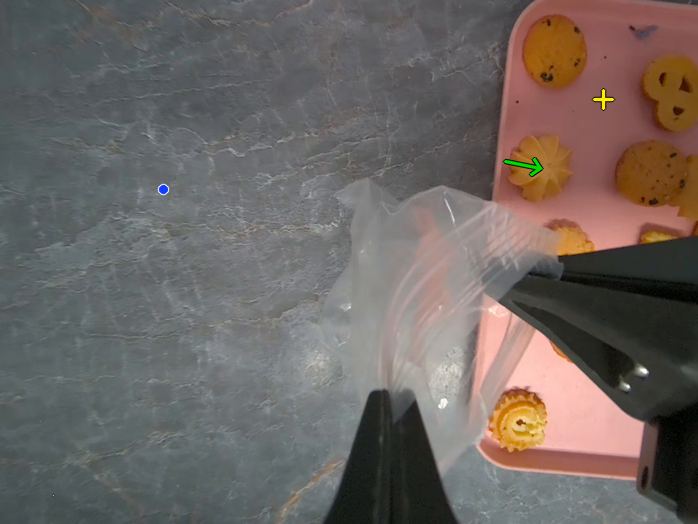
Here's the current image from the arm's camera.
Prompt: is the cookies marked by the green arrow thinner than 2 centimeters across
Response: no

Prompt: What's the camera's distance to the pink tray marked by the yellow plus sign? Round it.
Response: ~23 centimeters

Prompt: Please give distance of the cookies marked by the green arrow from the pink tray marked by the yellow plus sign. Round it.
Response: ~7 centimeters

